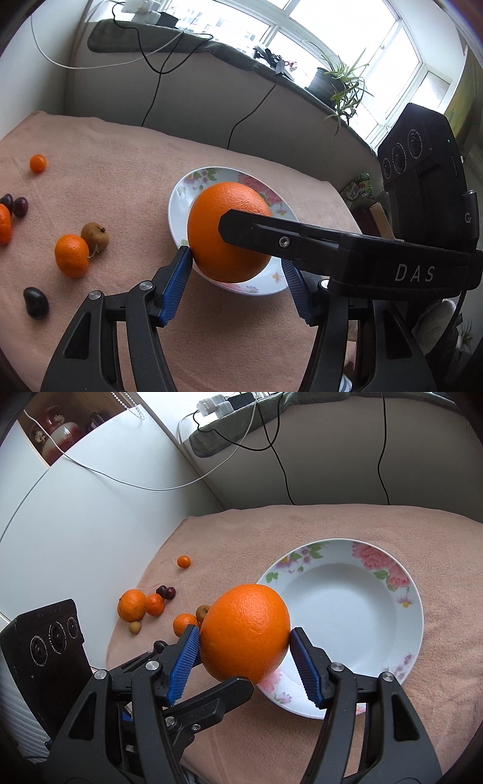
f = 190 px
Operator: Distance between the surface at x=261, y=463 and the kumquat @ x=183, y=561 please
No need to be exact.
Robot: About 30 cm.
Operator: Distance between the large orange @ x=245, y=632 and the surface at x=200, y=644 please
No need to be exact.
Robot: About 3 cm.
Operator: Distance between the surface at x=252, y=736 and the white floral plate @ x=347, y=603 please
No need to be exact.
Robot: About 17 cm.
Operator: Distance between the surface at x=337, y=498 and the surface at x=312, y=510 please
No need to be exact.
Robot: About 16 cm.
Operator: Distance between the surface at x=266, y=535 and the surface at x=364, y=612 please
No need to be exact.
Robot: About 19 cm.
